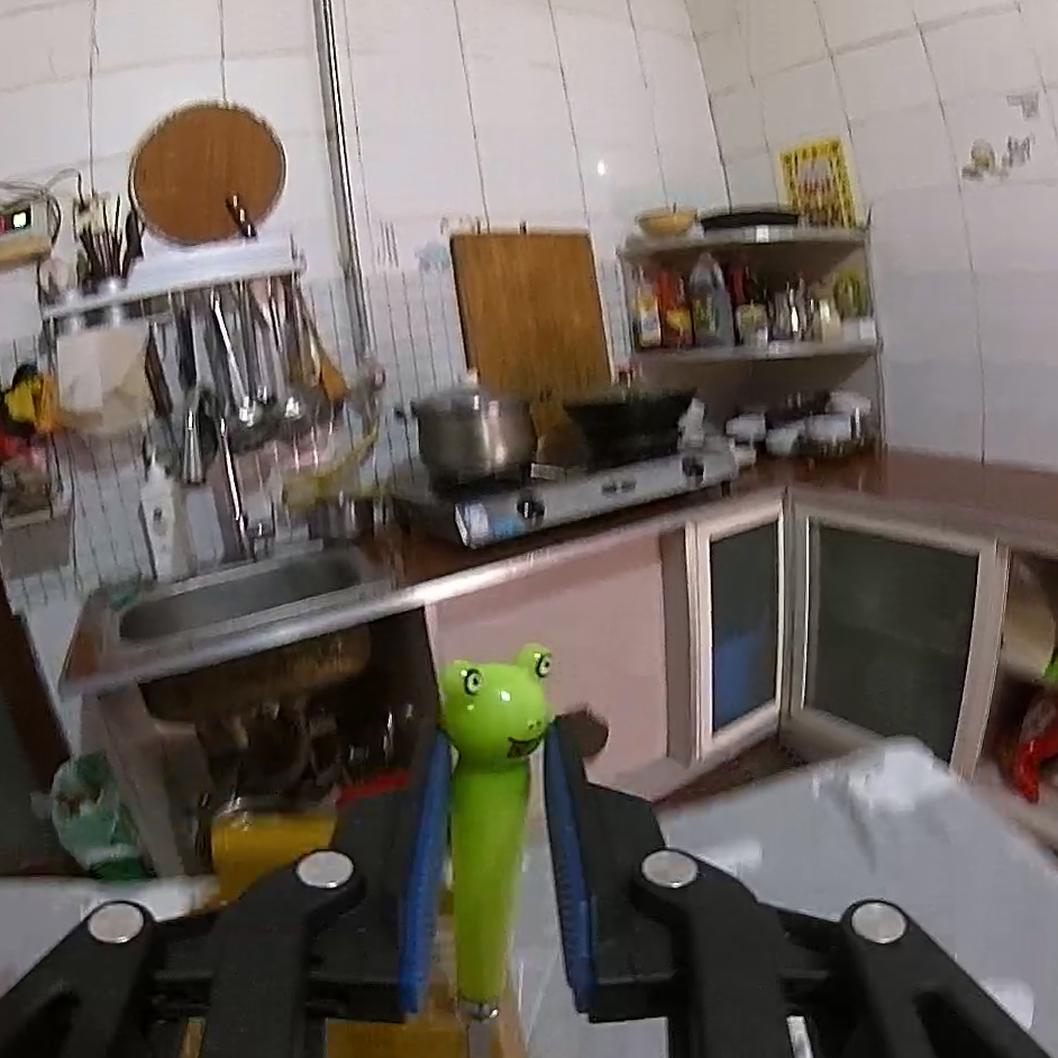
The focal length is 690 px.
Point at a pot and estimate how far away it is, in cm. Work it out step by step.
Location: (474, 430)
Endpoints: (417, 440), (533, 424)
Size in the image = √((533 - 417)² + (440 - 424)²) = 117 px
True size ≈ 23.6 cm
Distance from the camera = focal length · true size / size in the image = 690 · 23.6 / 117 = 139.2 cm
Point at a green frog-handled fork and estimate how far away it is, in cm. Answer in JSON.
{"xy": [492, 704], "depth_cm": 11.3}
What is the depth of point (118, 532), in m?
1.40
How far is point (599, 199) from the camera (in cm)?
182.3
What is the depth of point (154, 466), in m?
1.37
